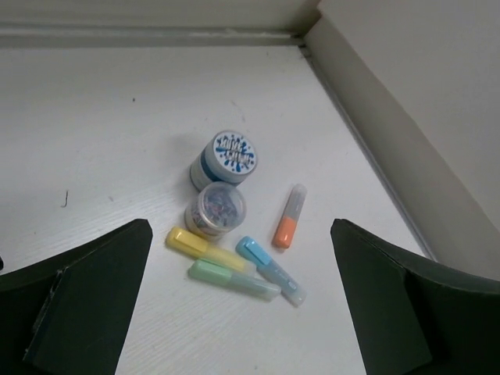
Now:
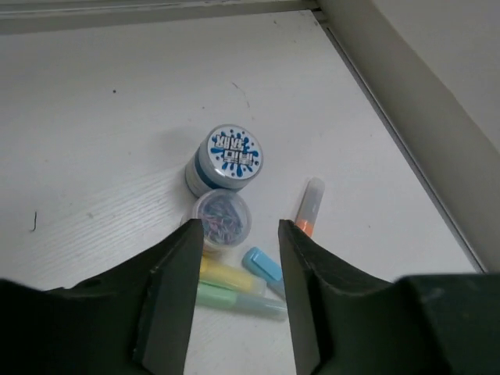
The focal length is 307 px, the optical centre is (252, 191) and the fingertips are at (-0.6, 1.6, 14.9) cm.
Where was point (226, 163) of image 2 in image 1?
[228, 160]
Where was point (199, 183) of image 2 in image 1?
[203, 177]
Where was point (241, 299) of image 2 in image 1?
[235, 277]
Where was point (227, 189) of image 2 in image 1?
[227, 182]
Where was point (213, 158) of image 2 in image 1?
[218, 156]
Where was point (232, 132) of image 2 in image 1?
[233, 136]
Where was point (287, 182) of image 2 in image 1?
[275, 185]
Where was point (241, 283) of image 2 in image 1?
[235, 264]
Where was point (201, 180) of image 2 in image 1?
[205, 175]
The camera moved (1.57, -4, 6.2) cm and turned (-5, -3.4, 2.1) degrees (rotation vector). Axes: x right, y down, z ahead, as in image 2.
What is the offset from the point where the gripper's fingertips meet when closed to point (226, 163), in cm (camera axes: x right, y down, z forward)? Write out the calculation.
Match in image 1: (228, 160)
Lens distortion: small
Corrected for the turn = (228, 160) rotated by (5, 3.4, -2.1) degrees = (244, 133)
Shift in y = 133 - 163 = -30 px
Pixels from centre = 133 - 191 = -58 px
Depth = (focal length * move down - pixels from centre * move ahead) / shift = (307 * (-4) - (-58) * 6.2) / (-30) = (-1228 - (-359.6)) / (-30) = -868.4 / (-30) = 28.9 cm
Right of the camera = (x - centre x) * depth / focal length = (226 - 252) * 28.9 / 307 = -2.4 cm
Down from the camera = (y - centre y) * depth / focal length = (163 - 191) * 28.9 / 307 = -2.6 cm
Offset = (right, down, depth) - fingertips = (-2.4, -2.6, 28.9) - (-0.6, 1.6, 14.9) = (-1.8, -4.2, 14.0) cm
Between the fingers? no
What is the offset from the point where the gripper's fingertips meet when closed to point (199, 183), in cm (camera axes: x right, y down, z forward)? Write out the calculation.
Match in image 1: (203, 177)
Lens distortion: small
Corrected for the turn = (203, 177) rotated by (5, 3.4, -2.1) degrees = (220, 152)
Shift in y = 152 - 183 = -31 px
Pixels from centre = 152 - 191 = -39 px
Depth = (focal length * move down - pixels from centre * move ahead) / shift = (307 * (-4) - (-39) * 6.2) / (-31) = (-1228 - (-241.8)) / (-31) = -986.2 / (-31) = 31.8 cm
Right of the camera = (x - centre x) * depth / focal length = (199 - 252) * 31.8 / 307 = -5.5 cm
Down from the camera = (y - centre y) * depth / focal length = (183 - 191) * 31.8 / 307 = -0.8 cm
Offset = (right, down, depth) - fingertips = (-5.5, -0.8, 31.8) - (-0.6, 1.6, 14.9) = (-4.9, -2.4, 16.9) cm
Between the fingers? no
